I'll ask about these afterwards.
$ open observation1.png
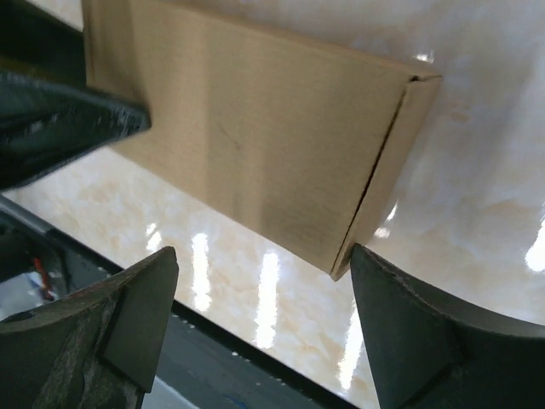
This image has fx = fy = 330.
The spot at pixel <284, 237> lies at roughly 6.3 inches from the camera.
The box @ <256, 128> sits 5.7 inches from the camera.
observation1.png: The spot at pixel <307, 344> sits 9.9 inches from the camera.
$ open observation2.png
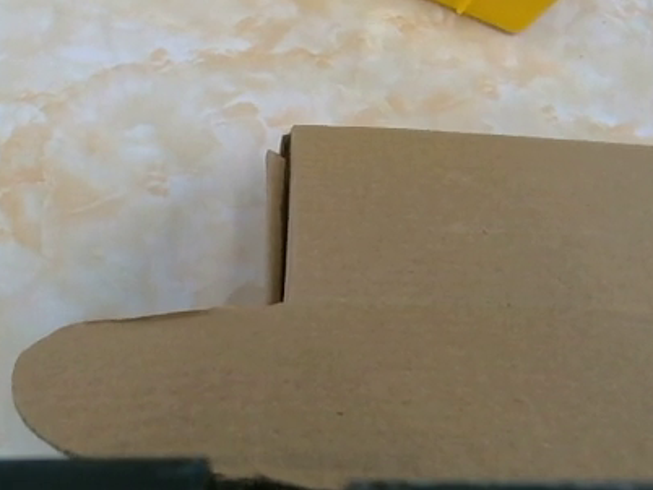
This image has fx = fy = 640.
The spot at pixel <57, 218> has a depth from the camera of 7.8 inches.
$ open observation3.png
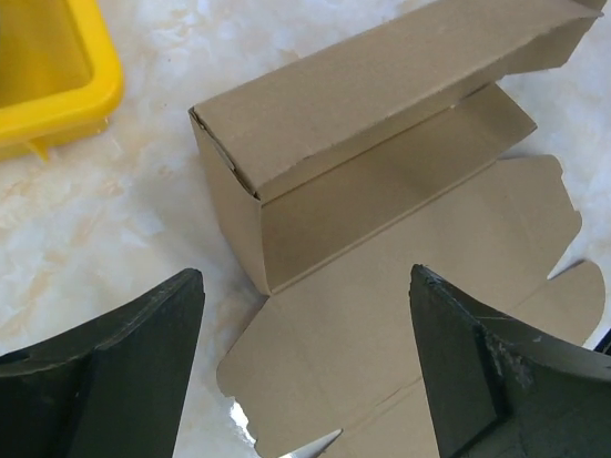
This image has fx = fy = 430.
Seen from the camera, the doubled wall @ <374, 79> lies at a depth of 7.0 inches.
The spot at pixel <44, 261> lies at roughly 8.8 inches from the camera.
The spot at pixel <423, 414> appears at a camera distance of 10.2 inches.
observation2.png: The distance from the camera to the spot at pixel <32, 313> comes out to 7.3 inches.
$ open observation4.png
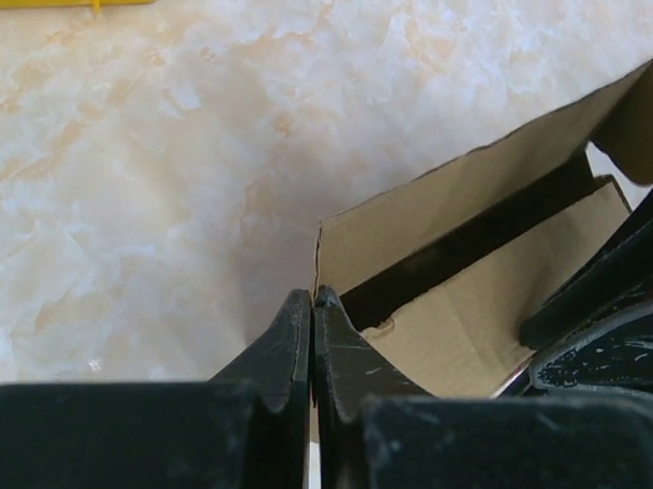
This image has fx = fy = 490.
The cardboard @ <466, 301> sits 7.6 inches from the camera.
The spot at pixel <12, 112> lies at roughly 8.9 inches from the camera.
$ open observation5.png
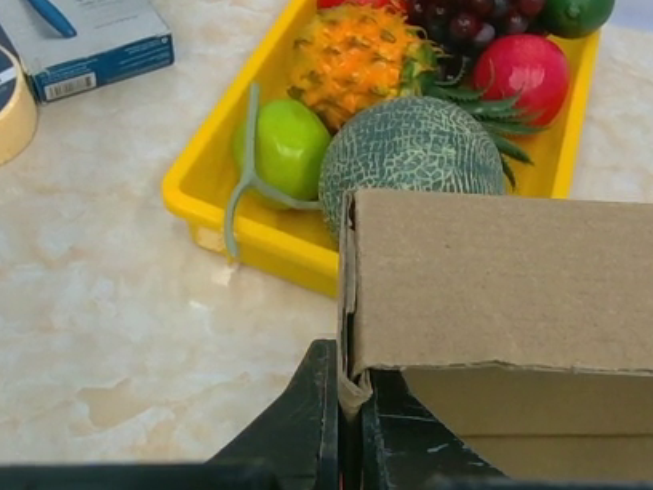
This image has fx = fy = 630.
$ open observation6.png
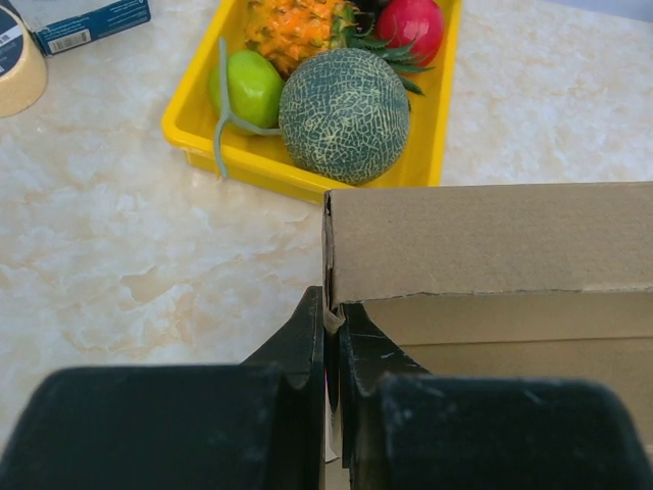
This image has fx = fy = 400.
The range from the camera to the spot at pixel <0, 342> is 11.7 inches.
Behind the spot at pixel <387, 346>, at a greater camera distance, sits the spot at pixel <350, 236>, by 1.0 inches.
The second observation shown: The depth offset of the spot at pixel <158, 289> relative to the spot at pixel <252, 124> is -1.3 inches.
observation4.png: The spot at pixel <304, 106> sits 11.4 inches from the camera.
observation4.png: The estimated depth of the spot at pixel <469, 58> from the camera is 13.7 inches.
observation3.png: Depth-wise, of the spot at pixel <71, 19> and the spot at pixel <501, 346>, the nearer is the spot at pixel <501, 346>.
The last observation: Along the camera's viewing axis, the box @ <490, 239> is 4.4 inches out.
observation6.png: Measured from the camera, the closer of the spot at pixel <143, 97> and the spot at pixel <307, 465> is the spot at pixel <307, 465>.
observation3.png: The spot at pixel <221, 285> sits 9.6 inches from the camera.
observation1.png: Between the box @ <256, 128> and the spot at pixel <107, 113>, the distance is 3.1 inches.
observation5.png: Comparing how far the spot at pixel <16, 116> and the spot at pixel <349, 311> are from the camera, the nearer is the spot at pixel <349, 311>.
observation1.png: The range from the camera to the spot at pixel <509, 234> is 6.0 inches.
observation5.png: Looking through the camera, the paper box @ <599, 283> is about 4.2 inches away.
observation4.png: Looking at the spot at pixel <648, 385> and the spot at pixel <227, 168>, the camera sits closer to the spot at pixel <648, 385>.
